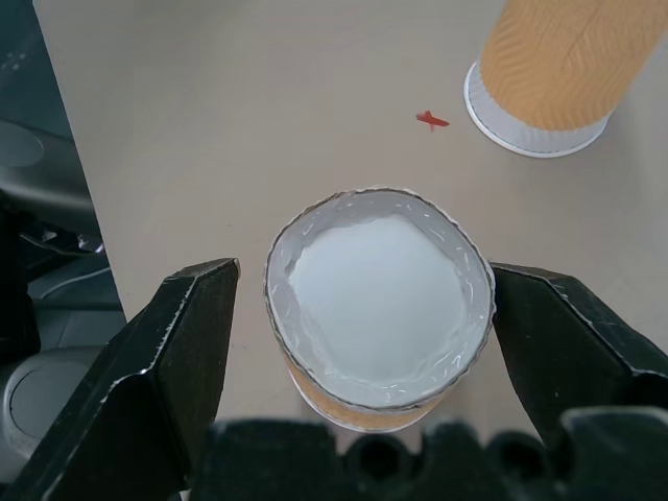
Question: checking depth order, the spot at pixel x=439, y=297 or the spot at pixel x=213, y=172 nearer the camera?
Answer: spot at pixel x=439, y=297

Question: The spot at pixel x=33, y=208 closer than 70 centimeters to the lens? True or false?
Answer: true

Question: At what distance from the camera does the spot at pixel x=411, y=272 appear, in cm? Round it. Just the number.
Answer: 10

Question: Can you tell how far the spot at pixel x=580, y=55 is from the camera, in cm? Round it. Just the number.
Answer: 16

